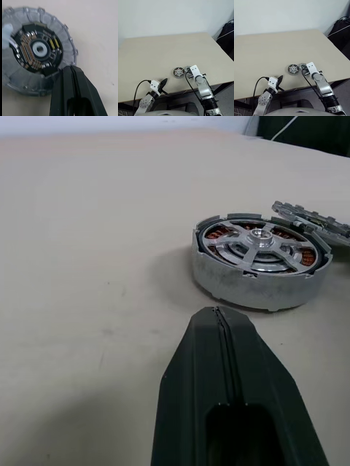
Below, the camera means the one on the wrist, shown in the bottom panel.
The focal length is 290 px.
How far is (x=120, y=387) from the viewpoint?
12.4 cm

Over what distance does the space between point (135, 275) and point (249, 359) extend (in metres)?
0.14

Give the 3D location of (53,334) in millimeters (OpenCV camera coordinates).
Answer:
(-62, 22, 150)

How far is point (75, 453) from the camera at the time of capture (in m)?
0.10

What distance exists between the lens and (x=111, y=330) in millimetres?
154

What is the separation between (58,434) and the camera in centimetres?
10.7

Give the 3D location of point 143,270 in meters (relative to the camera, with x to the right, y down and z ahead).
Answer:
(-0.022, -0.015, 0.205)

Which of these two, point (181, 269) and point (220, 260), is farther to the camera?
point (181, 269)

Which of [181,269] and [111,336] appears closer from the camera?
[111,336]

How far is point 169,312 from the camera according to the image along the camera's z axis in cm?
16.8

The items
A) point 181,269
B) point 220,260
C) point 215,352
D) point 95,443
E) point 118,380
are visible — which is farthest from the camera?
point 181,269

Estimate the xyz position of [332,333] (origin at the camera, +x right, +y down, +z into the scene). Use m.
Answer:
(0.088, 0.024, 0.156)

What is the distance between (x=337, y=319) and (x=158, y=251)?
13.3cm

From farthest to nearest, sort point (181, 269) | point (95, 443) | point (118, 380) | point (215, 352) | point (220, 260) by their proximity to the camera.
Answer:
point (181, 269) → point (220, 260) → point (118, 380) → point (95, 443) → point (215, 352)

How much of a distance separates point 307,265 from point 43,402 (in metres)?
0.16

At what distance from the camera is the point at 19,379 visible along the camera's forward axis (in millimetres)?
127

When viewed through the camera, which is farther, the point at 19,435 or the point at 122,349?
the point at 122,349

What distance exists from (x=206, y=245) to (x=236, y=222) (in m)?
0.05

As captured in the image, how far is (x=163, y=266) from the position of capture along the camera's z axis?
210 millimetres

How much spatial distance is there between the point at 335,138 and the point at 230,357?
3.290ft

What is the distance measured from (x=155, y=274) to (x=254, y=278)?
0.237 feet

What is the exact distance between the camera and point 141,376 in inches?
5.09

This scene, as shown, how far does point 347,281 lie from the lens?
202mm
